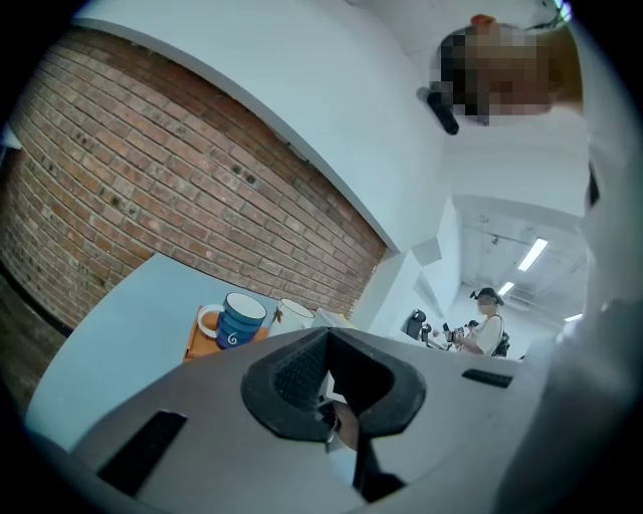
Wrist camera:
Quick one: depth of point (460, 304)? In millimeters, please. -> 3843
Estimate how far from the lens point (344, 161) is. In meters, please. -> 0.615
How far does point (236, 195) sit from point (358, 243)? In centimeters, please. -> 75.4
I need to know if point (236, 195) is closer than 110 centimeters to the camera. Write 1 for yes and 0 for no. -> 1
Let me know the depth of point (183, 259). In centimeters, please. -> 47.5
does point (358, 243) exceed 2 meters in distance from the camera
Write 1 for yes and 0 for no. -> 0
